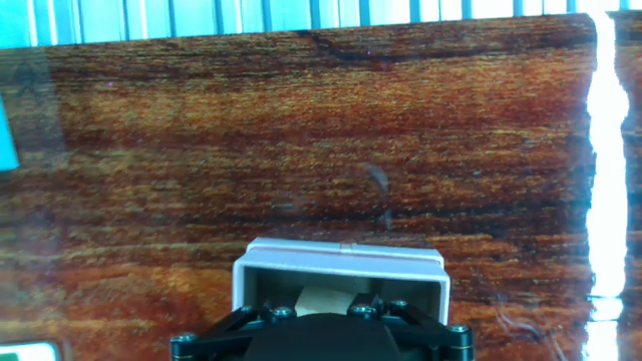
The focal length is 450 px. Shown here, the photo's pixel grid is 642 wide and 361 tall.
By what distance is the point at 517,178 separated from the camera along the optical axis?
0.369 meters

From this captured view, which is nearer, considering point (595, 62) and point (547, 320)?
point (595, 62)

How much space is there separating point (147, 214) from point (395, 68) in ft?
0.797

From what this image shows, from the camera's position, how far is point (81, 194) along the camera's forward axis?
0.395m

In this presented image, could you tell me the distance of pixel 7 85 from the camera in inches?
15.36

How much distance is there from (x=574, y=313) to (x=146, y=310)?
0.364 metres

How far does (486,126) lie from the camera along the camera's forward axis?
366 mm

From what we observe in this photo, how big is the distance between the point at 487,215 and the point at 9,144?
410mm

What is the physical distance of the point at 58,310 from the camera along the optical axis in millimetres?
407

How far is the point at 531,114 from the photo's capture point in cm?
36.3

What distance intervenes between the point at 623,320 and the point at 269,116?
0.338 metres

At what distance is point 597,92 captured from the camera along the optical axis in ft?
1.174

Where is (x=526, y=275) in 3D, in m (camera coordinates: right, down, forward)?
(0.167, 0.073, 0.376)

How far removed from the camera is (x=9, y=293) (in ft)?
1.340

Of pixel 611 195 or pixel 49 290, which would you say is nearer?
pixel 611 195

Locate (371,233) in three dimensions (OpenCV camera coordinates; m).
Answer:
(0.040, 0.039, 0.381)

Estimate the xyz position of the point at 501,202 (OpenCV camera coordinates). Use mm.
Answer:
(144, 12, 371)

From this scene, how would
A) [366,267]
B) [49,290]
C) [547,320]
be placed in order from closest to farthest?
1. [366,267]
2. [547,320]
3. [49,290]

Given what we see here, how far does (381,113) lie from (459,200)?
0.315ft

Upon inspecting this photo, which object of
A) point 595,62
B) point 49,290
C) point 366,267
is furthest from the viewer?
point 49,290

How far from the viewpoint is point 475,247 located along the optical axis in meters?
0.376

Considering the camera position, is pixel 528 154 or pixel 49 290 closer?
pixel 528 154
